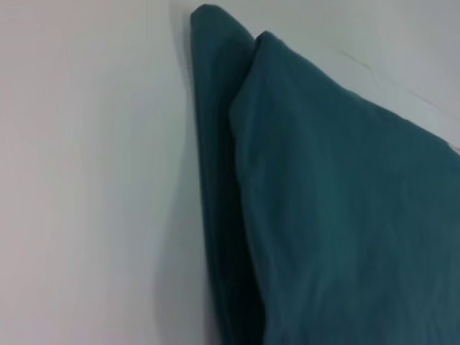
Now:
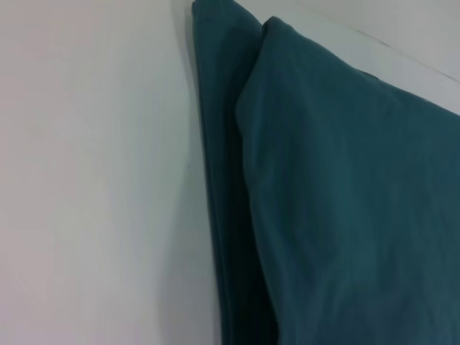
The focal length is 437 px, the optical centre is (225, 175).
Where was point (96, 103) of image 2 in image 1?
[100, 97]
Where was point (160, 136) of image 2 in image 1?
[158, 133]
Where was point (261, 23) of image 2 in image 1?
[255, 37]
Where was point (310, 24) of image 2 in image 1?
[300, 41]
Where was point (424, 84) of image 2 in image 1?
[403, 105]
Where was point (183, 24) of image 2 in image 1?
[183, 32]
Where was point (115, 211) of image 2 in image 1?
[114, 198]
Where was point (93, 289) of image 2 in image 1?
[92, 269]
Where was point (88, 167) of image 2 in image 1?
[90, 156]
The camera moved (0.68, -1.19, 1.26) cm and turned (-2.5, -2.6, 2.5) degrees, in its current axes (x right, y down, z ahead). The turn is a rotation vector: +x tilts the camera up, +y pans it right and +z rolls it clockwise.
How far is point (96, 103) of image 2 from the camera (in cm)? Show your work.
Match in image 1: (100, 97)
Lens distortion: small
With the camera's turn undone = (100, 97) rotated by (2.5, 2.6, -2.5) degrees = (117, 83)
Parallax in x = 117 − 96 = 21 px
Pixels from centre = 117 − 225 = -108 px
Depth = (focal length × move right − pixels from centre × move ahead) ÷ parallax = (437 × 0.68 − (-108) × 1.26) ÷ 21 = (297.16 − (-136.08)) ÷ 21 = 433.24 ÷ 21 = 20.6 cm
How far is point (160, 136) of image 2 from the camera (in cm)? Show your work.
Match in image 1: (158, 133)
Lens distortion: small
With the camera's turn undone = (158, 133) rotated by (2.5, 2.6, -2.5) degrees = (176, 117)
Parallax in y = 117 − 136 = -19 px
Pixels from centre = 117 − 175 = -58 px
Depth = (focal length × move down − pixels from centre × move ahead) ÷ parallax = (437 × (-1.19) − (-58) × 1.26) ÷ (-19) = (-520.03 − (-73.08)) ÷ (-19) = -446.95 ÷ (-19) = 23.5 cm
